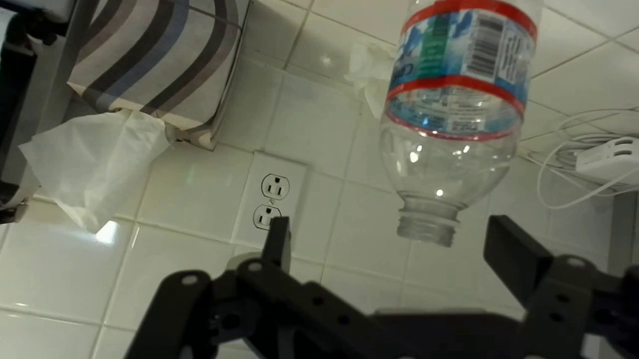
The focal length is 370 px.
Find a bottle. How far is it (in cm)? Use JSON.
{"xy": [458, 91], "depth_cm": 14.8}
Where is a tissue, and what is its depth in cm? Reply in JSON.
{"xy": [90, 157], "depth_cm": 33.0}
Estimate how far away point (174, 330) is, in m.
0.087
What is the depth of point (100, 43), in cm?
30.4
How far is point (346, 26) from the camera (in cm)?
34.4
